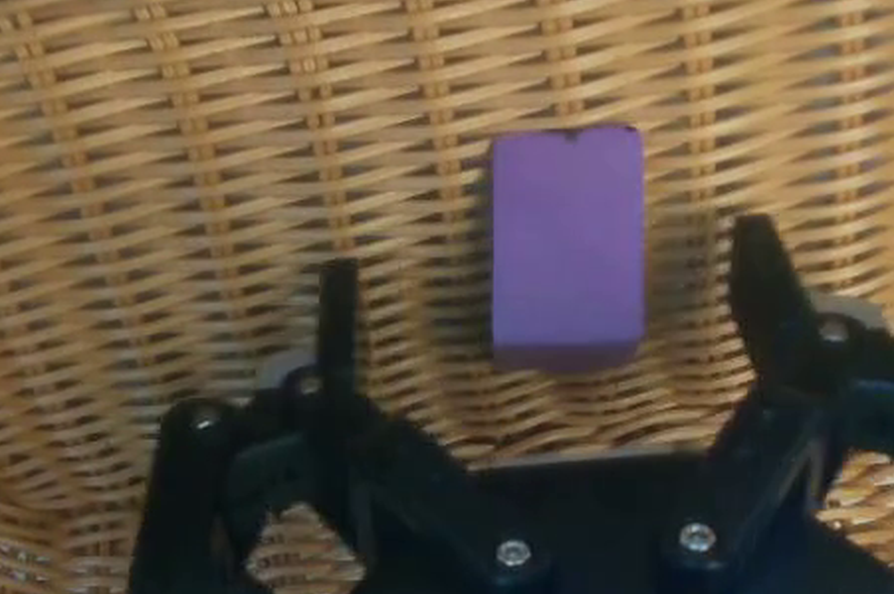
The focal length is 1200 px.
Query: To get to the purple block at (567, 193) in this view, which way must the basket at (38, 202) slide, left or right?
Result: right
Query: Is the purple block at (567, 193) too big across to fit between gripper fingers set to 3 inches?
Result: no
